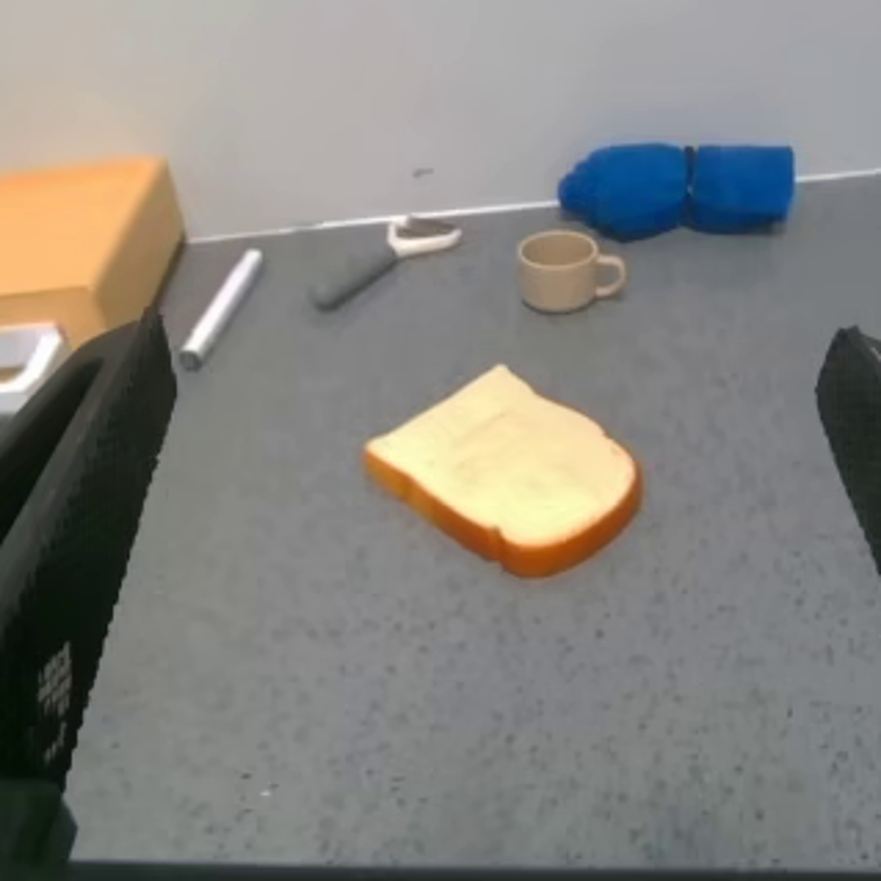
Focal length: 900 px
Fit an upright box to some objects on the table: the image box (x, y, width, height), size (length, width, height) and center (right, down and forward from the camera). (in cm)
bread slice: [365, 367, 276, 210]; [12.9, 10.3, 2.1]; [3.9, 2.1, 48.5] cm

